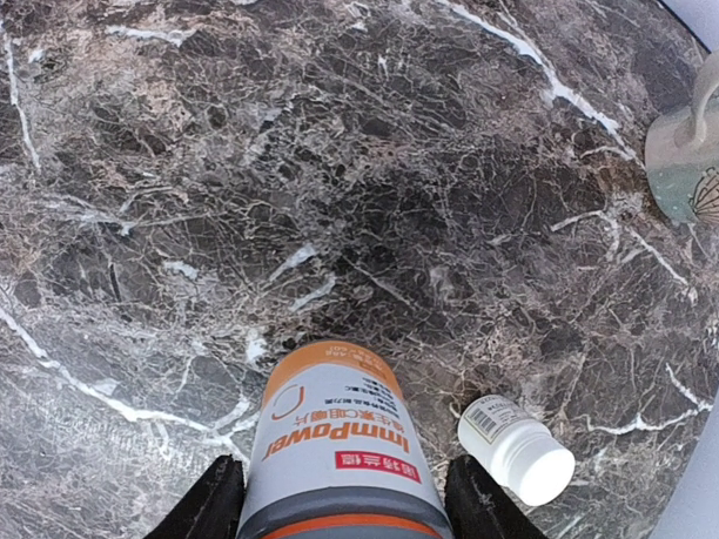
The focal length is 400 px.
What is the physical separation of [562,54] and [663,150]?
8.6cm

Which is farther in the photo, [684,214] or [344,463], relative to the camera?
[684,214]

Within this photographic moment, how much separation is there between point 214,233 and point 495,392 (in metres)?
0.158

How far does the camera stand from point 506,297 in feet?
0.633

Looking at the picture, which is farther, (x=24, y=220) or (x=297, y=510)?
(x=24, y=220)

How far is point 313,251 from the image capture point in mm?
171

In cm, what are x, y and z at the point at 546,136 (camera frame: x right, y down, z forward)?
(10.0, -7.1, 19.2)

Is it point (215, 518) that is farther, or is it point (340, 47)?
point (340, 47)

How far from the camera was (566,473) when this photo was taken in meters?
0.140

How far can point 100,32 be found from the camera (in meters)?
0.140

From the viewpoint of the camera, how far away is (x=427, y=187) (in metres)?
0.179

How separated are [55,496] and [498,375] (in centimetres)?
25.0

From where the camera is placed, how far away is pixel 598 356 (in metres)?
0.211

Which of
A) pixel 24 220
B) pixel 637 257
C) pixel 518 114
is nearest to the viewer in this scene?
pixel 24 220

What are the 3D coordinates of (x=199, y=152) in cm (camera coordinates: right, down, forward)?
(-6.8, -5.0, 15.7)

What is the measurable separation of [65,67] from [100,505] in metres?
0.223

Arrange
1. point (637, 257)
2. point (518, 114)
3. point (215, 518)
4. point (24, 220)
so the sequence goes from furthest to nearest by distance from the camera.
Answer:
1. point (637, 257)
2. point (518, 114)
3. point (24, 220)
4. point (215, 518)

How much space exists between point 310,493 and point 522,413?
5.04 inches

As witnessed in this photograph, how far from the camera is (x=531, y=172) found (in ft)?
0.626

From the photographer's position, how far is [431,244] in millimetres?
182

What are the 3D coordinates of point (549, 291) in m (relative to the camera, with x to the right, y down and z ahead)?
(0.101, 0.012, 0.199)

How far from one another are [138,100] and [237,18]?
0.059m

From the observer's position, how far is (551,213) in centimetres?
19.5
